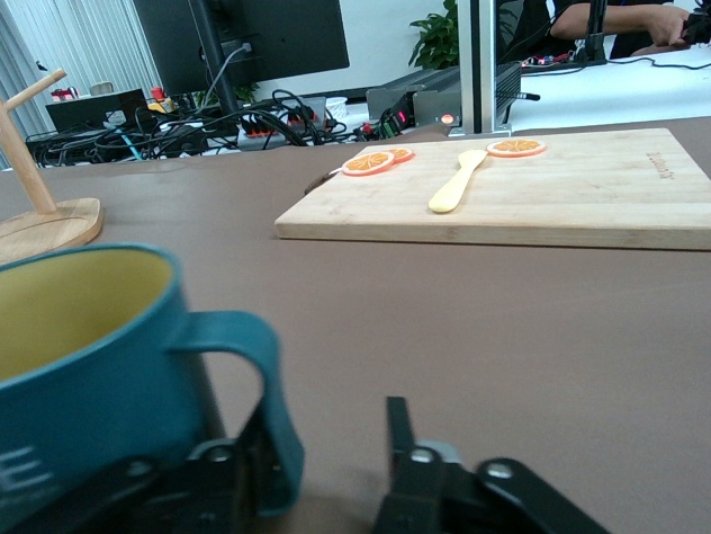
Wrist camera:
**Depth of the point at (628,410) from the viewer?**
Roughly 17.4 cm.

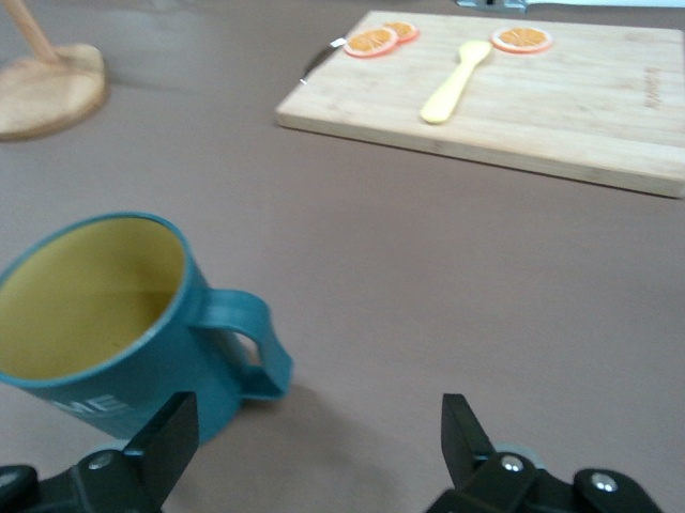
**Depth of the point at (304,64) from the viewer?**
Roughly 47.2 cm.

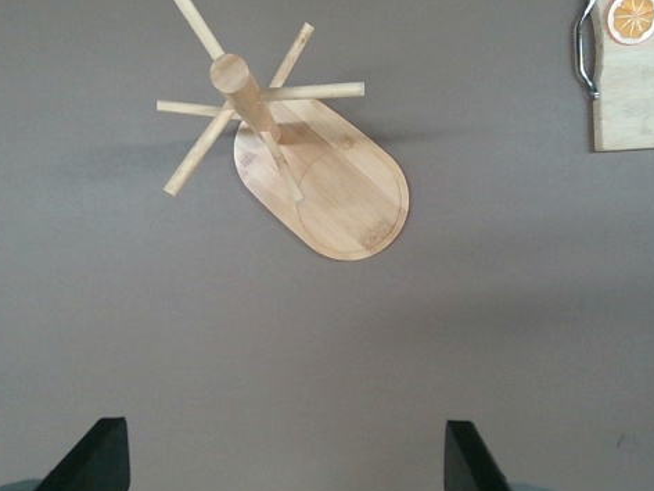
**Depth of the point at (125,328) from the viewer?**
Roughly 63.4 cm.

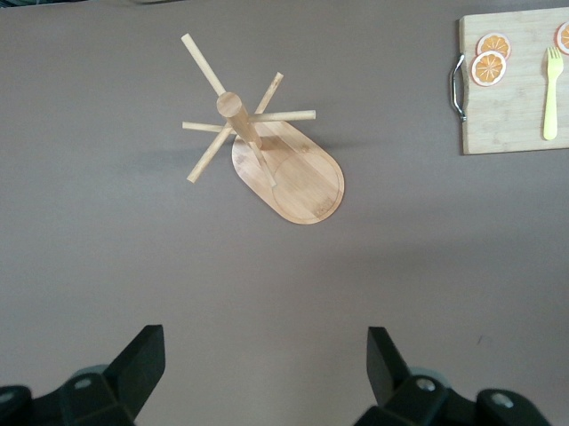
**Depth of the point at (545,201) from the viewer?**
Roughly 63.1 cm.

